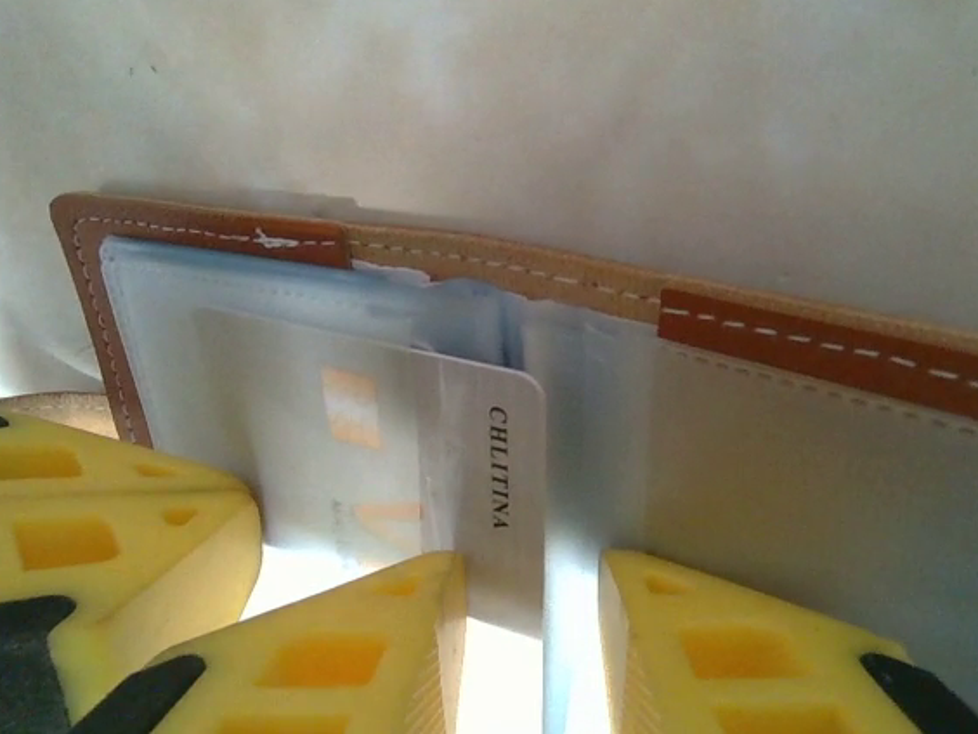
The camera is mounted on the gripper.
With the camera held level facing south, which way from centre lies the card holder at pixel (873, 469), east or west?

west

If the card holder at pixel (873, 469) slid sideways at a constant speed, which way, left or right, would get it out of the photo sooner?

right

